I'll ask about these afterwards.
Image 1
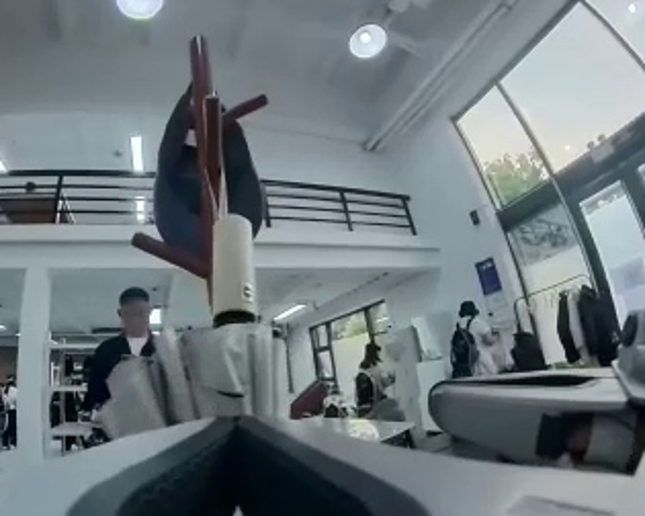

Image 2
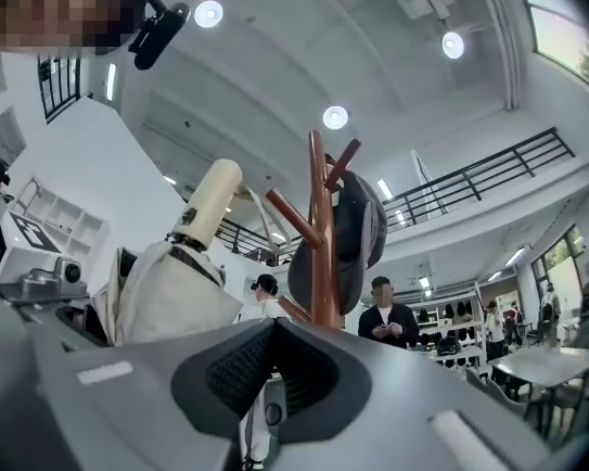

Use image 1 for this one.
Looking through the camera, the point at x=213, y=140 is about 0.30 m away.
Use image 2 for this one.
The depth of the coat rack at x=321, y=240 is 0.22 m.
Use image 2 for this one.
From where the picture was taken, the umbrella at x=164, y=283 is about 0.07 m away.
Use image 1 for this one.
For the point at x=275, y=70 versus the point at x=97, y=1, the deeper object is the point at x=275, y=70.
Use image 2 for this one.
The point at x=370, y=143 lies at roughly 3.92 m from the camera.
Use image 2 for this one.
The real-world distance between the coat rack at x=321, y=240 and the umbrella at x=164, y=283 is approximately 0.19 m.
